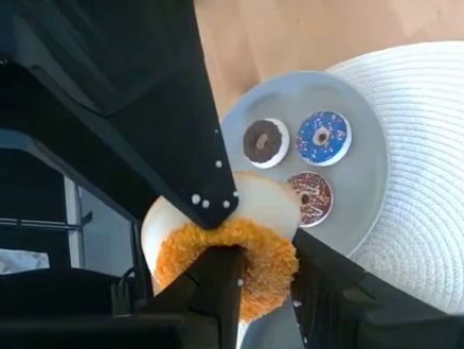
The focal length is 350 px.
Measured across, the blue donut at pixel (324, 133) comes to 5 centimeters.
